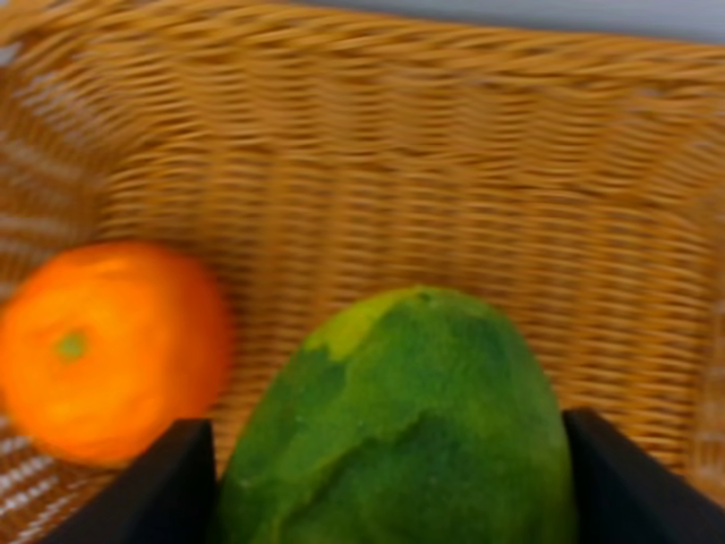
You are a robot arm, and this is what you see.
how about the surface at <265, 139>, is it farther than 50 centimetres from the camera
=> no
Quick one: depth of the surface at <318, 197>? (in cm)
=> 27.1 centimetres
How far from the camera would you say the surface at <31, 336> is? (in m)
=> 0.218 metres
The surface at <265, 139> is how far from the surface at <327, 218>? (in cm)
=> 3.8 centimetres
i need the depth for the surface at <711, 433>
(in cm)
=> 24.6 centimetres
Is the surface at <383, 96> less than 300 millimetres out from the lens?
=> yes
